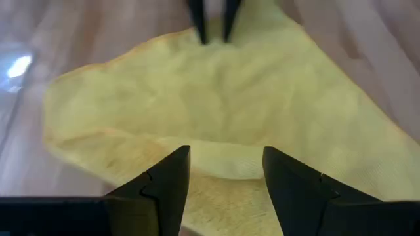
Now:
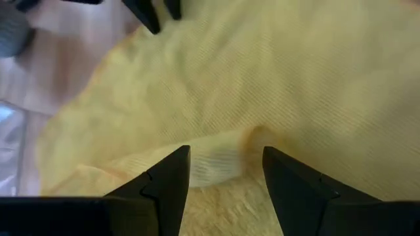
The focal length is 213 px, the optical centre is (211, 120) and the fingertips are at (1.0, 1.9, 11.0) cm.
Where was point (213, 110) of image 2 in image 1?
[240, 124]
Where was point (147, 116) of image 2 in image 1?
[179, 108]
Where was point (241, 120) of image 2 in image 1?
[262, 140]
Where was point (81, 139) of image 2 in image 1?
[104, 103]
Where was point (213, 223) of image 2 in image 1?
[225, 207]
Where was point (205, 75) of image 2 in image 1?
[236, 97]
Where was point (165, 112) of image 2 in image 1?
[197, 111]
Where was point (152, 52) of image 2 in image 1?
[195, 58]
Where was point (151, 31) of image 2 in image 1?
[199, 39]
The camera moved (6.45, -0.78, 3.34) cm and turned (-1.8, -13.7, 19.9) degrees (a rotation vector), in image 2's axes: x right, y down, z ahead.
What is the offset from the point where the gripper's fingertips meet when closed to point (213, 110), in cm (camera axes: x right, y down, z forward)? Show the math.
In image 1: (240, 124)
Lens distortion: small
Without the rotation = (240, 124) rotated by (1.8, 13.7, -19.9) degrees = (292, 98)
Shift in x = 292 − 213 = 79 px
Pixels from centre = 292 − 211 = 81 px
Depth = (focal length × move right − pixels from centre × move ahead) ÷ shift = (213 × 6.45 − 81 × 3.34) ÷ 79 = (1373.85 − 270.54) ÷ 79 = 1103.31 ÷ 79 = 14.0 cm
Right of the camera = (x − centre x) × depth ÷ focal length = (213 − 211) × 14.0 ÷ 213 = 0.1 cm
Down from the camera = (y − centre y) × depth ÷ focal length = (110 − 120) × 14.0 ÷ 213 = -0.7 cm
Offset = (right, down, depth) − fingertips = (0.1, -0.7, 14.0) − (1.0, 1.9, 11.0) = (-0.9, -2.6, 3.0) cm
Would the fingertips close on that exact spot? no
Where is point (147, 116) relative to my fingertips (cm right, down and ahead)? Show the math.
In image 1: (179, 108)
Lens distortion: small
Without the rotation = (179, 108) rotated by (1.8, 13.7, -19.9) degrees = (226, 104)
Shift in x = 226 − 147 = 79 px
Pixels from centre = 226 − 211 = 15 px
Depth = (focal length × move right − pixels from centre × move ahead) ÷ shift = (213 × 6.45 − 15 × 3.34) ÷ 79 = (1373.85 − 50.1) ÷ 79 = 1323.75 ÷ 79 = 16.8 cm
Right of the camera = (x − centre x) × depth ÷ focal length = (147 − 211) × 16.8 ÷ 213 = -5.0 cm
Down from the camera = (y − centre y) × depth ÷ focal length = (116 − 120) × 16.8 ÷ 213 = -0.3 cm
Offset = (right, down, depth) − fingertips = (-5.0, -0.3, 16.8) − (1.0, 1.9, 11.0) = (-6.0, -2.2, 5.8) cm
Would the fingertips close on that exact spot? no
